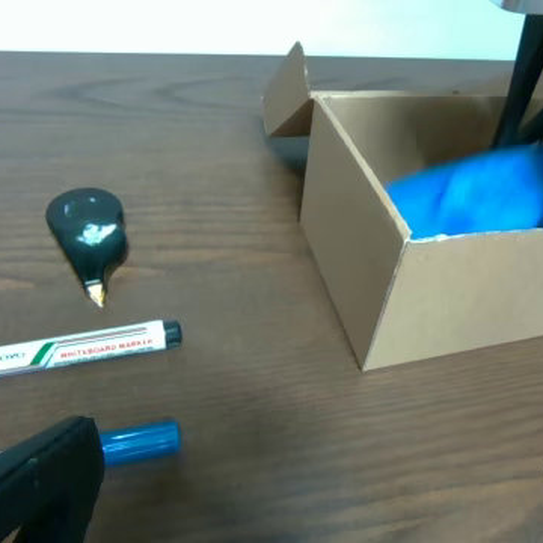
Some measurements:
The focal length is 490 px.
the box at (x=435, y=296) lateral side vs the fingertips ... right
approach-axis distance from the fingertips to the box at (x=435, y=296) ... 5.6 in
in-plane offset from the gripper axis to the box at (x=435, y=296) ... right 2.2 in and down 1.8 in
